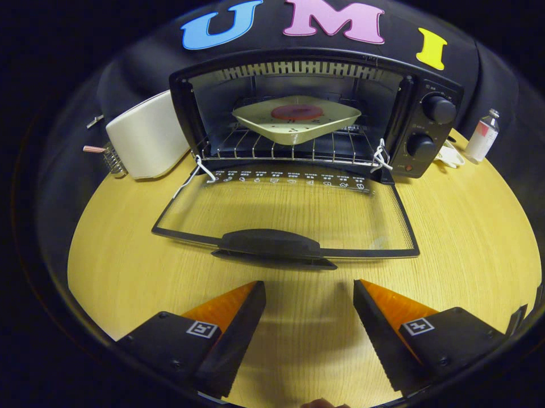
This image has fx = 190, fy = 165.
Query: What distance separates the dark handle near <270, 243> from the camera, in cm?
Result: 15.4
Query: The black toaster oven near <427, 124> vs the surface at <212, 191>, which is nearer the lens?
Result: black toaster oven near <427, 124>
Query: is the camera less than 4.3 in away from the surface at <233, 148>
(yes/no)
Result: no
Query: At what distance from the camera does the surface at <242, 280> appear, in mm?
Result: 177
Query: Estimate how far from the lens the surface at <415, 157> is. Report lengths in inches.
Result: 6.6
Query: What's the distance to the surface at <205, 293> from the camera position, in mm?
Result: 170
